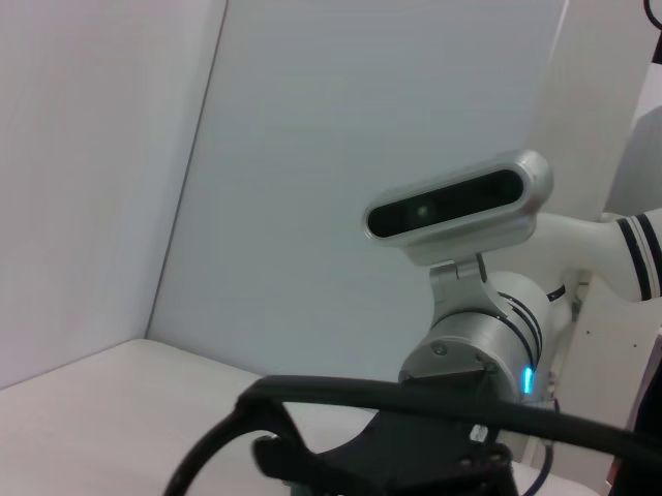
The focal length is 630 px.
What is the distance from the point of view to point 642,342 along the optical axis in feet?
5.48

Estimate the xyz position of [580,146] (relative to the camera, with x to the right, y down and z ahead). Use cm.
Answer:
(65.8, -26.9, 163.0)

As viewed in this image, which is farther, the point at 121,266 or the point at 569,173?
the point at 569,173

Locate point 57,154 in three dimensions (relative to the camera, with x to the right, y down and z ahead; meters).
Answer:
(-0.224, -0.081, 0.533)

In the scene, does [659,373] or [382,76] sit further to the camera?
[659,373]

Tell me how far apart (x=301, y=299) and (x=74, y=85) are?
1.173 ft

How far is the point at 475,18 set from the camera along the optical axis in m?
0.70

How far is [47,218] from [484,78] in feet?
1.55

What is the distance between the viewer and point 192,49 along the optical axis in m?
0.72

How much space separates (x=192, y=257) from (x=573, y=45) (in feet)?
3.94

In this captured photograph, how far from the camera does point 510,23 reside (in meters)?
0.69

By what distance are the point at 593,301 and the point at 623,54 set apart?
651 mm

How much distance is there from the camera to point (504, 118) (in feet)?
2.30

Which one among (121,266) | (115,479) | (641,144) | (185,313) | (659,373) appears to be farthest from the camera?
(641,144)

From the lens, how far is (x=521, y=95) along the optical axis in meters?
0.69

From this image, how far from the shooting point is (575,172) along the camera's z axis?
64.55 inches

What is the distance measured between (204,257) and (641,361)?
1.35m

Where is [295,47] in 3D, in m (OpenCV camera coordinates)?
(-0.034, -0.242, 0.749)

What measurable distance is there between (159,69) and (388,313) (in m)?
0.37

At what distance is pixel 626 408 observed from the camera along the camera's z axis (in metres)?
1.69

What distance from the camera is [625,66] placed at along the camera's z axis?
65.10 inches

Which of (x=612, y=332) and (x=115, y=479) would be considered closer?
(x=115, y=479)

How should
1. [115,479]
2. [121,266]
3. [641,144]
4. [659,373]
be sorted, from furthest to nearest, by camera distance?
1. [641,144]
2. [659,373]
3. [121,266]
4. [115,479]
